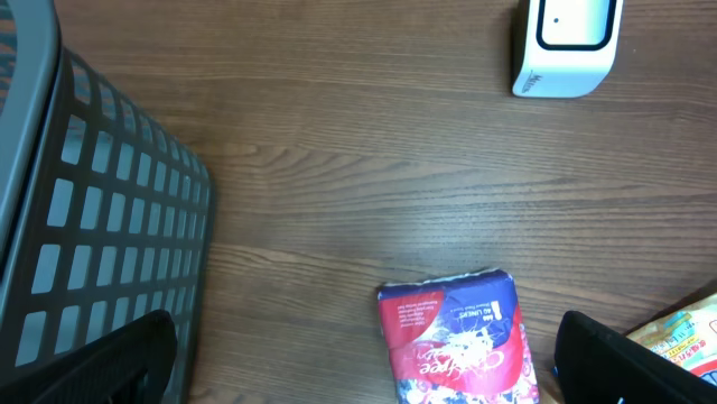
- Which object, the surface at column 110, row 377 or the surface at column 593, row 136, has more distance to the camera? Tell me briefly.
- Farther: the surface at column 593, row 136
- For this photo, is the surface at column 373, row 200 or the surface at column 52, row 272 closer to the camera? Answer in a sentence.
- The surface at column 52, row 272 is closest.
- the depth at the surface at column 198, row 127? No need to be exact. Answer in a sentence.
- The depth is 18 inches.
- Looking at this photo, what's the depth of the surface at column 42, row 310? No need to be exact. Tell me briefly.
- Around 7 inches.
